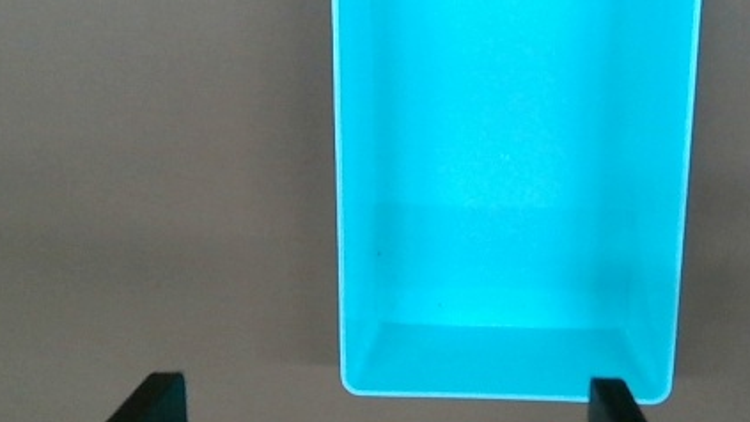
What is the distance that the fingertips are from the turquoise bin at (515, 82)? Around 41.3 cm.
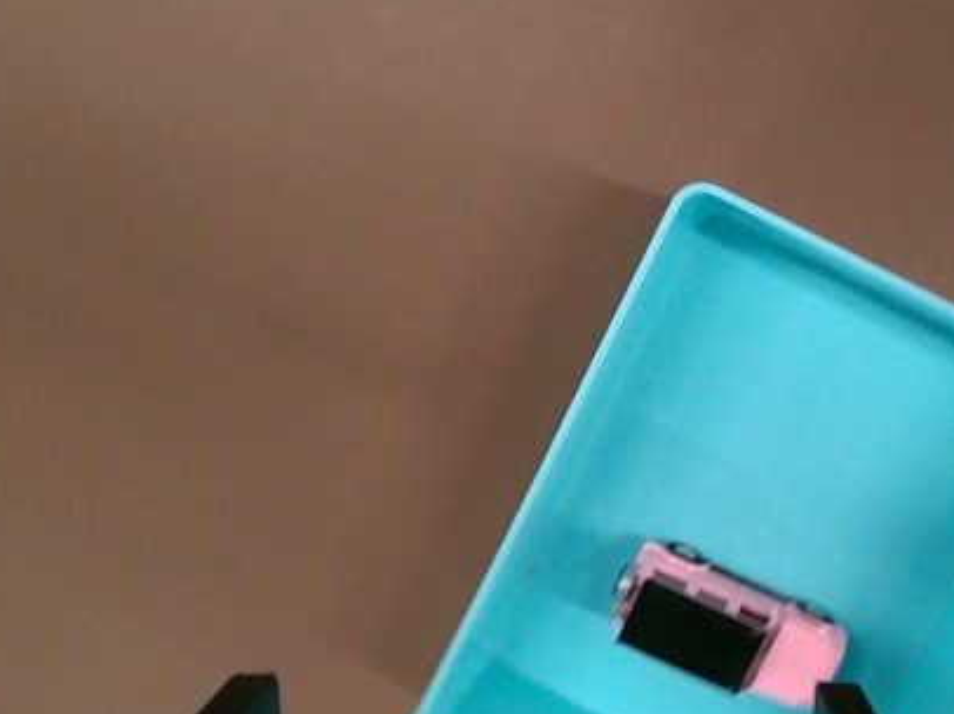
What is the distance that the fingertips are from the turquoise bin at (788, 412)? Around 35.5 cm.
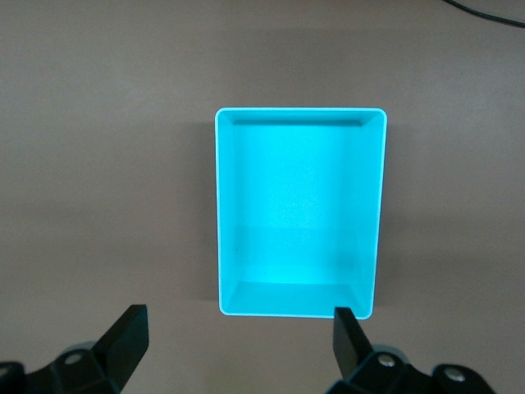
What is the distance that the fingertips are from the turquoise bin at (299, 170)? Around 41.2 cm.
